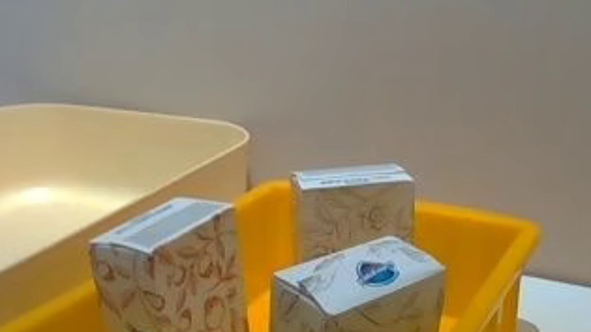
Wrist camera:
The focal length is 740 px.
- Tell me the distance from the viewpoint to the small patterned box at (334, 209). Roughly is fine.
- about 38 cm
